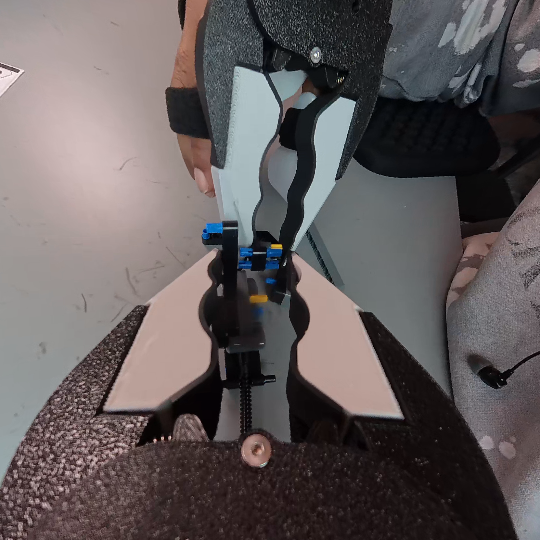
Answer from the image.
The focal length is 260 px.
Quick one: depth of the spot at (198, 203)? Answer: 224 mm
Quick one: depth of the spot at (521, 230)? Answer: 197 mm
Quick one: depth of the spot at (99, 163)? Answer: 219 mm
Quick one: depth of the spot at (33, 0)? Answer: 276 mm
